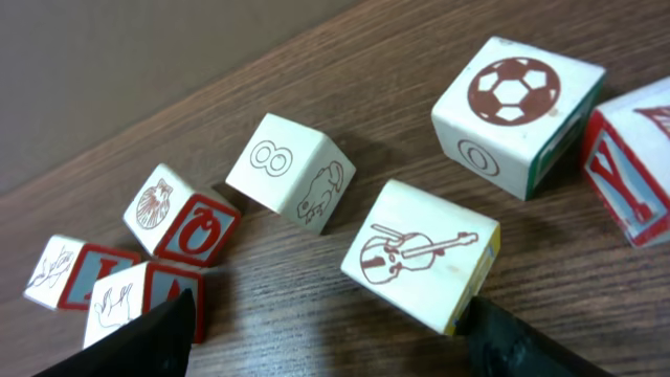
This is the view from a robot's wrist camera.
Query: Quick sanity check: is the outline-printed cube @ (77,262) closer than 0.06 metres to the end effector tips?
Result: no
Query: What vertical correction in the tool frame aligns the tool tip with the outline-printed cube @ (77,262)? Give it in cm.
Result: Shift 2.2 centimetres down.
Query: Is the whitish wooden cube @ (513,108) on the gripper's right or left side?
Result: Right, that's it.
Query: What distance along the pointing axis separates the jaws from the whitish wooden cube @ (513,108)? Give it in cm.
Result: Roughly 1.9 centimetres ahead of the tips.
